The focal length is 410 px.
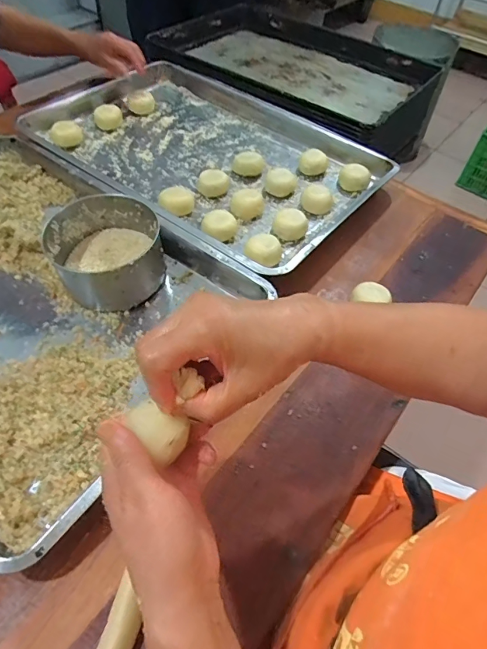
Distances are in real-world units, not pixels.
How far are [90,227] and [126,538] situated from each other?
17.37 inches

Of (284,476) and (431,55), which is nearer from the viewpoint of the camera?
(284,476)

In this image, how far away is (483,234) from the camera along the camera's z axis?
0.697 metres

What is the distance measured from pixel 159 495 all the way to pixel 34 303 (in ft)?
1.271

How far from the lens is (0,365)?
483mm

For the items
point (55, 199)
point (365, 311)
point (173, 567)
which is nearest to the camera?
point (173, 567)

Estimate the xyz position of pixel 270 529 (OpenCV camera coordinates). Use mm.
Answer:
(26, 200, 403)

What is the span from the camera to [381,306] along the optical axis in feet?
1.112

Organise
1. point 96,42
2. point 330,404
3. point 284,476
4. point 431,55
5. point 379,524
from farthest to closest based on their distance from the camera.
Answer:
point 431,55 > point 96,42 > point 330,404 > point 284,476 > point 379,524

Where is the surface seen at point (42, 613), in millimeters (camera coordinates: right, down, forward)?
(-172, 246, 353)

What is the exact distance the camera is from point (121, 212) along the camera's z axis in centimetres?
56.6

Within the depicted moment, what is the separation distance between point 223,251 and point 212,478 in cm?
28.6

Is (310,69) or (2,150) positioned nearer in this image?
(2,150)

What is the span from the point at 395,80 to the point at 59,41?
2.490 feet

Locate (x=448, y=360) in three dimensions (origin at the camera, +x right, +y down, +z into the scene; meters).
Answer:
(0.162, 0.029, 0.329)

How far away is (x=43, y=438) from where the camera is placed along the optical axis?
0.418 m

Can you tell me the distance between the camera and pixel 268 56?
104.5 cm

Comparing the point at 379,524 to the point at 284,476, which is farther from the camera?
the point at 284,476

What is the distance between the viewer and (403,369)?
0.325 metres

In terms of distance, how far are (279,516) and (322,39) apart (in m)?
1.123

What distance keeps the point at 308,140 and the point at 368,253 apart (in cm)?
28.8

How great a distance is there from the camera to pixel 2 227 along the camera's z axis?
0.584 meters

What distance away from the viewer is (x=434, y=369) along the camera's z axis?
32.8cm
